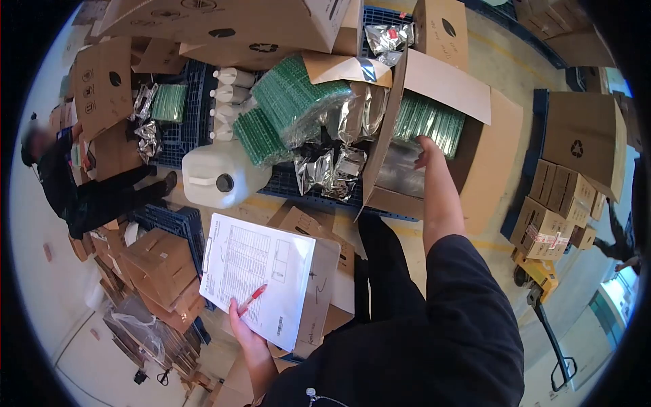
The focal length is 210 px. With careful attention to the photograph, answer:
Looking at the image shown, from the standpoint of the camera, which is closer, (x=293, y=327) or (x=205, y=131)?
(x=293, y=327)

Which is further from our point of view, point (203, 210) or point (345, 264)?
point (203, 210)

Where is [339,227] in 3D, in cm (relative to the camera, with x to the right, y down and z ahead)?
(6.0, 14.0, 126.6)

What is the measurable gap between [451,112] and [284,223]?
27.87 inches

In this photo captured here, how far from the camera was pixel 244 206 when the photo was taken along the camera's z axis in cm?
133.1

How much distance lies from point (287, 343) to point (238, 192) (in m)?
0.581

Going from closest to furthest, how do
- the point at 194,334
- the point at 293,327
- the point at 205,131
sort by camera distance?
the point at 293,327 < the point at 205,131 < the point at 194,334

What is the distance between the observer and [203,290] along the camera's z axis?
42.5 centimetres

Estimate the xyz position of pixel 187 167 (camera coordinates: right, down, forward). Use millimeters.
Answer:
(-543, -145, 661)

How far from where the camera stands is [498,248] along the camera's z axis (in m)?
1.157

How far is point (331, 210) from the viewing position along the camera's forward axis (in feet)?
3.992

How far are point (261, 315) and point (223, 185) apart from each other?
476 mm

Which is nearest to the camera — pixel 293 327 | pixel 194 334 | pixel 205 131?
pixel 293 327

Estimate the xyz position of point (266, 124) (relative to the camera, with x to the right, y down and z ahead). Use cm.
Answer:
(-23.5, -30.1, 72.0)

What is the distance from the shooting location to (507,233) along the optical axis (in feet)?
3.698

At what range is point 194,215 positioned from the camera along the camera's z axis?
4.409ft

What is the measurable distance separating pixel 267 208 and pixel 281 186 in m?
0.318

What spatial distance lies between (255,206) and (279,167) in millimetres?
414

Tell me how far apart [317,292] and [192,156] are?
0.660 meters

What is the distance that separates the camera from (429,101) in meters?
0.570

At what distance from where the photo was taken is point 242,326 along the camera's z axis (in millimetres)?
347

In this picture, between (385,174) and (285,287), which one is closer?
(285,287)

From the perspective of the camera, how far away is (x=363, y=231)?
1.051 metres
